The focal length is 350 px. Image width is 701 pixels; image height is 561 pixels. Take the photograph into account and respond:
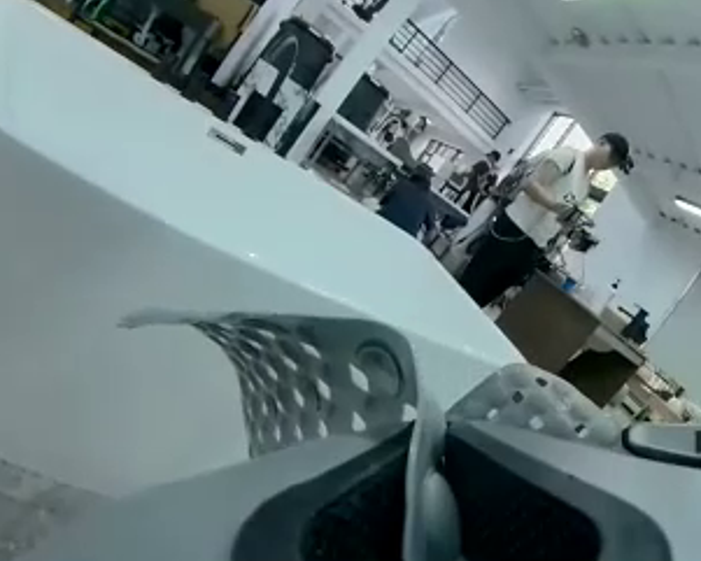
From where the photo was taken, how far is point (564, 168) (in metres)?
1.635

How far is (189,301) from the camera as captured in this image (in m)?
0.410

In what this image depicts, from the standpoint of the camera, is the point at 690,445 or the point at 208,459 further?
the point at 208,459

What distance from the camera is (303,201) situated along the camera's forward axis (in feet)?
2.538

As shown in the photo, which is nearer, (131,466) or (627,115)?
(131,466)

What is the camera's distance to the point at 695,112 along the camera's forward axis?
2.006 m

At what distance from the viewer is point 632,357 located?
1.483 metres

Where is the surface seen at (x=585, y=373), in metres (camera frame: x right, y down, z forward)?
(1.415, 0.607, 1.826)

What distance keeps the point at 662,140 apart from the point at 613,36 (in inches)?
60.83

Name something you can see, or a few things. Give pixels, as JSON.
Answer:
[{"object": "mat", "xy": [299, 378]}]

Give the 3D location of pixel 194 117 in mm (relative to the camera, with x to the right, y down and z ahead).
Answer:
(-393, -386, 804)

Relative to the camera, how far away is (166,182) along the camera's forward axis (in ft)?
1.436

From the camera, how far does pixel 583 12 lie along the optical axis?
7.005ft

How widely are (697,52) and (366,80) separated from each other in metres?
2.866

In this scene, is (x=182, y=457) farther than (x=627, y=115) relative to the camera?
No

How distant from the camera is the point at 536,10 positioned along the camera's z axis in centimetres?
259.5

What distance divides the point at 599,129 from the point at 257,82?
4014 millimetres

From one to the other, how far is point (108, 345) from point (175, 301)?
119 mm
